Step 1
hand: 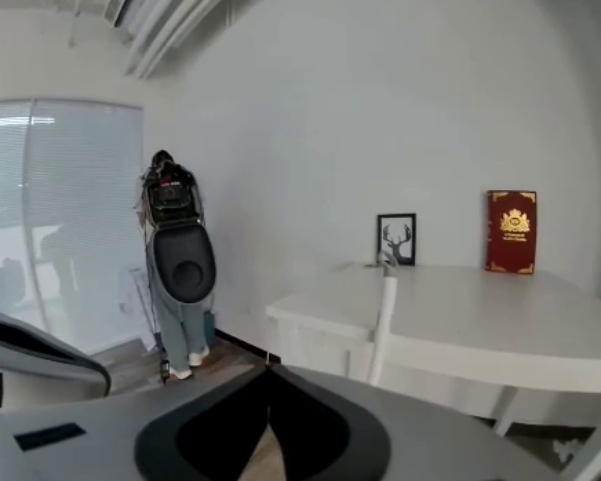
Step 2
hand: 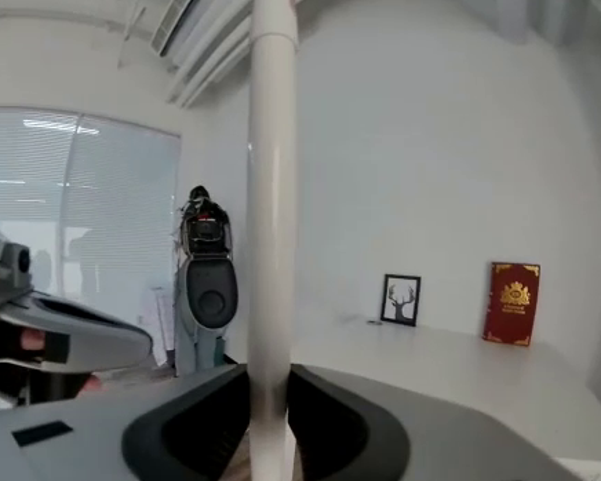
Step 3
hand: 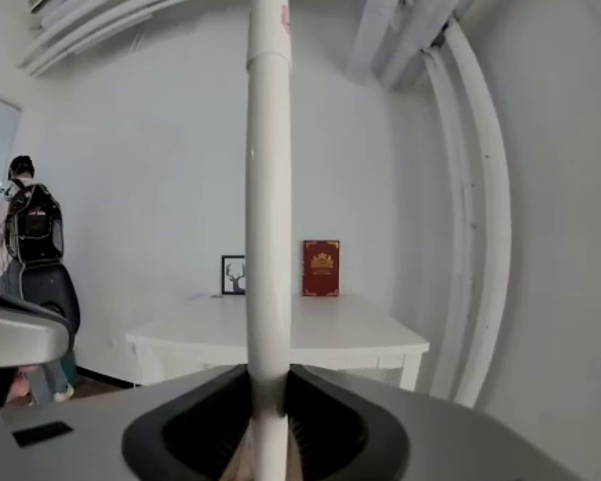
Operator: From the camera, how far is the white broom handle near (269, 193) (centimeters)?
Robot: 9.0
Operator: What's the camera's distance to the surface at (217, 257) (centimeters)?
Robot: 99.9
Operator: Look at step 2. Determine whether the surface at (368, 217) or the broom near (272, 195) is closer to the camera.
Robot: broom near (272, 195)
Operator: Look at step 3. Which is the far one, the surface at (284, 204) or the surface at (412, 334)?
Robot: surface at (412, 334)
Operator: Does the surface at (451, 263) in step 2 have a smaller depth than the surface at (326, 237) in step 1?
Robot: Yes.
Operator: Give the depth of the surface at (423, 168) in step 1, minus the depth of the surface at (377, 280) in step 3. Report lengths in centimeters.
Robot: -29.4
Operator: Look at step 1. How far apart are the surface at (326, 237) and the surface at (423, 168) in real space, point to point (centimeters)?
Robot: 49.9
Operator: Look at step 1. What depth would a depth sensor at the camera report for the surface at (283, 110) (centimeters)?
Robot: 104.1
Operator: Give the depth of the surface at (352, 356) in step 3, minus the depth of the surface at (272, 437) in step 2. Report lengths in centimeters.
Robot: 36.3
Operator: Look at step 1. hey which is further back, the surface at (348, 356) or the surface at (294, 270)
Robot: surface at (294, 270)
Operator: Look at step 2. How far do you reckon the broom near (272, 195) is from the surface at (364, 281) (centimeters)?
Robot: 92.4
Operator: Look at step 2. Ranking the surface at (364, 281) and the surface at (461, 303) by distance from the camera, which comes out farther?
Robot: surface at (364, 281)
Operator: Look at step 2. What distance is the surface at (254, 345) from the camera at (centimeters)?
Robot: 8.7
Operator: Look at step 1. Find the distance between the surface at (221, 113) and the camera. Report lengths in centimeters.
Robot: 131.1
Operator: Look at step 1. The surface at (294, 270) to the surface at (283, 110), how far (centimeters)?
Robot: 85.9
